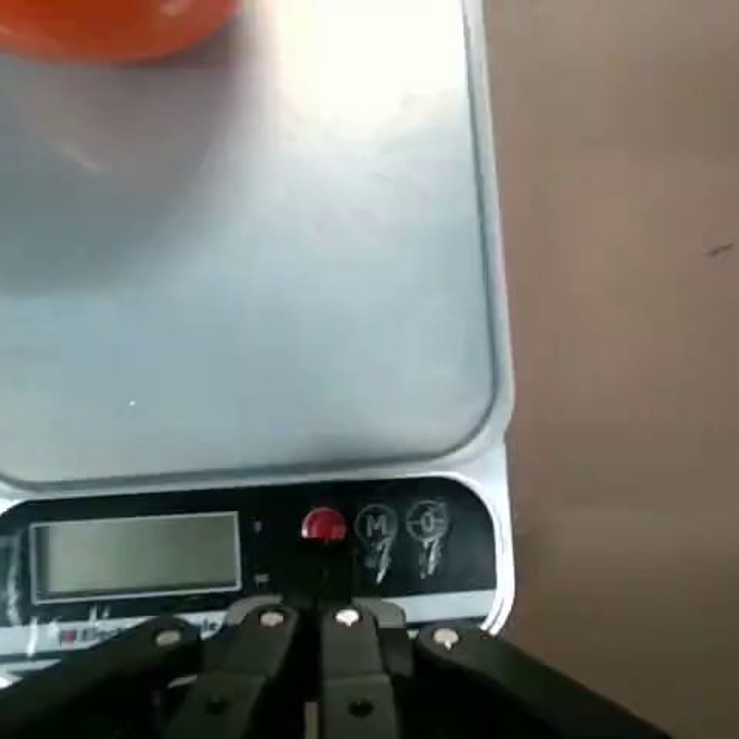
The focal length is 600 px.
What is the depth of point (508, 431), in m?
0.192
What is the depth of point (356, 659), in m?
0.095
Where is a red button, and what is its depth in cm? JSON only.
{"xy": [322, 527], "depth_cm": 16.3}
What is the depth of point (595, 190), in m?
0.200
